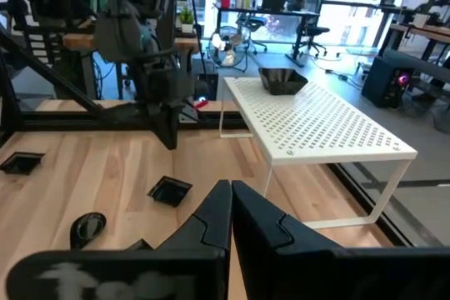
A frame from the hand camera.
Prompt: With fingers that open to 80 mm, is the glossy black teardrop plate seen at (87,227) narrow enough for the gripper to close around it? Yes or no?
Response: Yes.

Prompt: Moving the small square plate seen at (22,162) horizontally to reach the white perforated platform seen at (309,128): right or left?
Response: Right.

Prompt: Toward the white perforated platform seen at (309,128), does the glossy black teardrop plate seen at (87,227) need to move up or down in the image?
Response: Up.

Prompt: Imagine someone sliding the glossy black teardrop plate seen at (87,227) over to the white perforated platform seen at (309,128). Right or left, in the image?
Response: Right.

